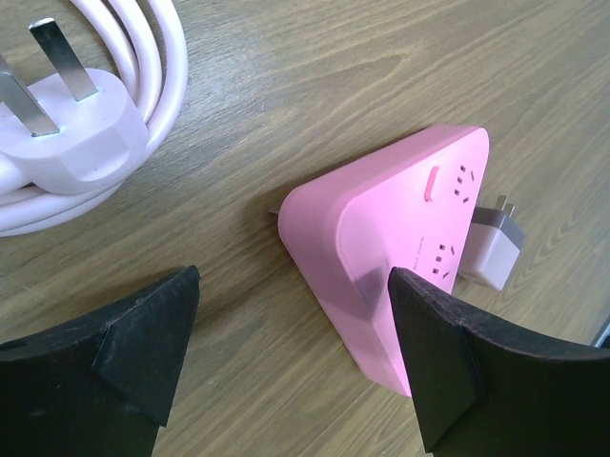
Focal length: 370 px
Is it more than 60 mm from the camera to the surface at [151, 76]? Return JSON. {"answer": true}
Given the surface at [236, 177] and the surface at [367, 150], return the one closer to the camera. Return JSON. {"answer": "surface at [236, 177]"}
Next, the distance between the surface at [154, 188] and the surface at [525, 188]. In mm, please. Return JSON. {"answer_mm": 283}
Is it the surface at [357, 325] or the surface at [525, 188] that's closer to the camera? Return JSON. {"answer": "surface at [357, 325]"}
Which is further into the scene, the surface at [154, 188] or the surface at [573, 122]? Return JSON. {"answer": "surface at [573, 122]"}
